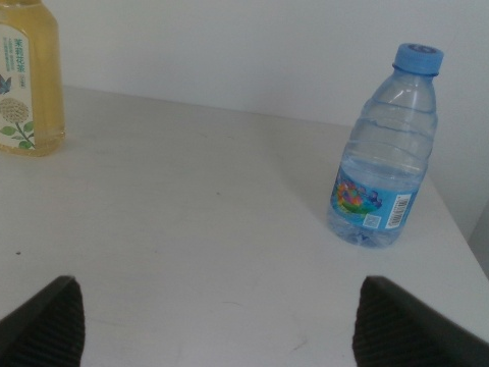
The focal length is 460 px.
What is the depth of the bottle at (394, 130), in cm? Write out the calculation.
Actual size ≈ 16.5 cm
Endpoints: (357, 243), (423, 46)
Size in the image = √((423 − 357)² + (243 − 46)²) = 208 px
Depth = focal length × actual size / size in the image = 460 × 16.5 / 208 = 36.5 cm
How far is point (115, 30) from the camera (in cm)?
60.0
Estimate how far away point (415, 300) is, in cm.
10.1
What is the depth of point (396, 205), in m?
0.369
